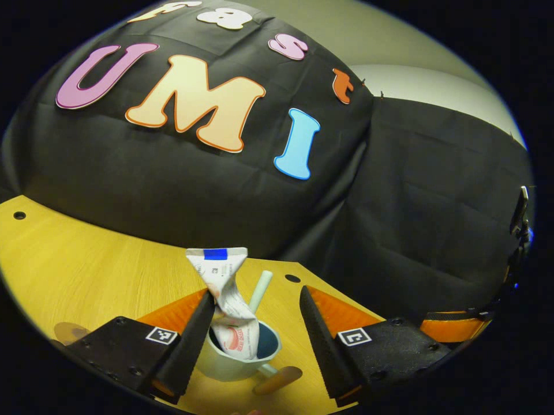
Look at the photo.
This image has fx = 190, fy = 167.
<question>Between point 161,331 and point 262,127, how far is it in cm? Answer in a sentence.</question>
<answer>That's roughly 60.1 cm.</answer>
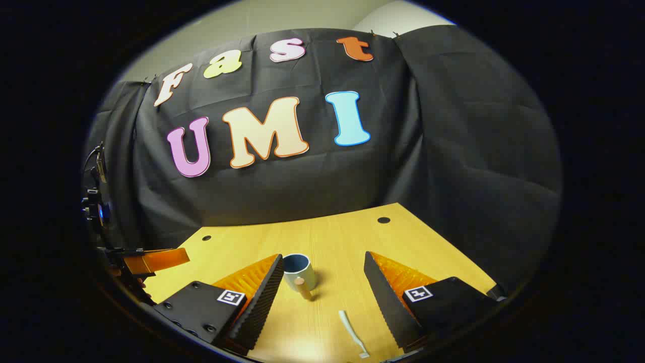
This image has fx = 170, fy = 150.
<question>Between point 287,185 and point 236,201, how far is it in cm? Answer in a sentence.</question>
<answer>That's roughly 28.7 cm.</answer>
